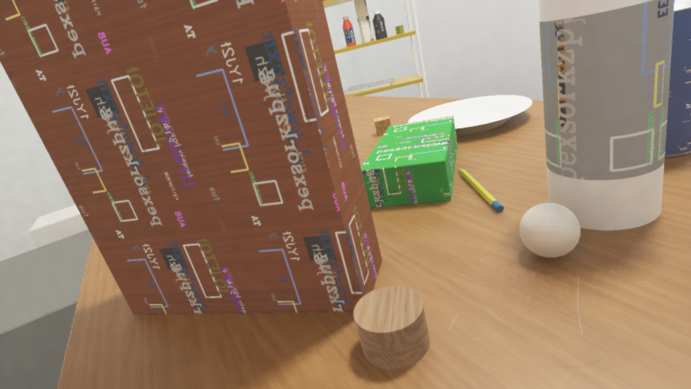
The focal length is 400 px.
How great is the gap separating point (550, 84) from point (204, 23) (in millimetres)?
232

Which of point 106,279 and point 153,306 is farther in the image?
point 106,279

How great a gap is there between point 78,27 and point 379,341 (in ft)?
0.82

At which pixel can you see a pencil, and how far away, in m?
(482,191), 0.384 m

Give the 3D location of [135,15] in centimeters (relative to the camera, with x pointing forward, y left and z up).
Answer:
(22.4, 11.8, 10.0)

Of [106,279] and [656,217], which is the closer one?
[656,217]

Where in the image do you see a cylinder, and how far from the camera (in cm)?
(392, 327), 21.3 cm

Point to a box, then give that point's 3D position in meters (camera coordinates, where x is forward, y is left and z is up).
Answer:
(412, 164), at (0.392, -0.066, 0.030)

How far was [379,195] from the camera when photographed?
416mm

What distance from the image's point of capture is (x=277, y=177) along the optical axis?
0.800 feet

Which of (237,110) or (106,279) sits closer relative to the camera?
(237,110)

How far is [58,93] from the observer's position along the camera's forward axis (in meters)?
0.26

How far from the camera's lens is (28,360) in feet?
3.48

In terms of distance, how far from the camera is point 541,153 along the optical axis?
0.46 m

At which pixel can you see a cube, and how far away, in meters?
(382,125), 0.688 meters

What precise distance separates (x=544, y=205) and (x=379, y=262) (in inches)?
4.95

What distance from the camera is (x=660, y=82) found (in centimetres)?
25.3

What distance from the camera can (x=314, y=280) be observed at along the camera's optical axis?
0.27 m

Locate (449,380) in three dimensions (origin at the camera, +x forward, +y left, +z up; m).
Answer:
(0.206, -0.053, -0.095)

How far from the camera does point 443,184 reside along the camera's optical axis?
1.281ft

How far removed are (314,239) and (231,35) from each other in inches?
5.06
